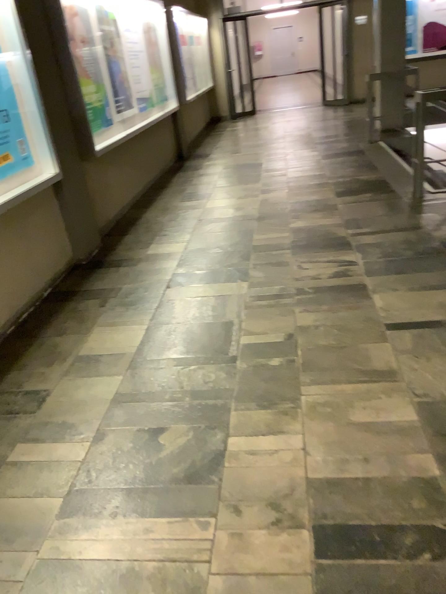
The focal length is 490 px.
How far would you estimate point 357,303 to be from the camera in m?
2.84

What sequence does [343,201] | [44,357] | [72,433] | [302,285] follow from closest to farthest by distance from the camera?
[72,433]
[44,357]
[302,285]
[343,201]

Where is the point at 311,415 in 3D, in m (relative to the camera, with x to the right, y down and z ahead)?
(0.37, 0.52, 2.04)

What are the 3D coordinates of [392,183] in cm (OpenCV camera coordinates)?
(164, -103, 473)

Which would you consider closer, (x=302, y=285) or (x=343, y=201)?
(x=302, y=285)

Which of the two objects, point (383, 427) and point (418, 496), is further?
point (383, 427)

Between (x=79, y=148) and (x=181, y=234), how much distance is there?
1.12 metres

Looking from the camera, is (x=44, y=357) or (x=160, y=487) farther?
(x=44, y=357)

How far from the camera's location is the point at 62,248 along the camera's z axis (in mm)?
3852

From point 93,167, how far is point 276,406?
317cm

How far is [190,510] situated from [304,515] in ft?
1.26

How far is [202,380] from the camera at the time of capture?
2.37 meters

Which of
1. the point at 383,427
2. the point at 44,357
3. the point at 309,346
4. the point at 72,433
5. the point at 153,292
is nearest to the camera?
the point at 383,427

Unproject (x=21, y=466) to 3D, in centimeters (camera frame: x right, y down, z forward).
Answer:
(-81, 71, 199)

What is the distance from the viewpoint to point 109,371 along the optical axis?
255 cm

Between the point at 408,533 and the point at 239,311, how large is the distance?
1660 millimetres

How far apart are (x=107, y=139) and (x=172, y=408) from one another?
321cm

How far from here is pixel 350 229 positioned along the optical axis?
3.98m

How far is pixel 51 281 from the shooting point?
12.1 ft

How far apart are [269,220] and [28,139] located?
212cm

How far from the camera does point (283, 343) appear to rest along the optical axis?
2.58m

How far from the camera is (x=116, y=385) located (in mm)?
2430

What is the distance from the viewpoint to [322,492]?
5.51ft
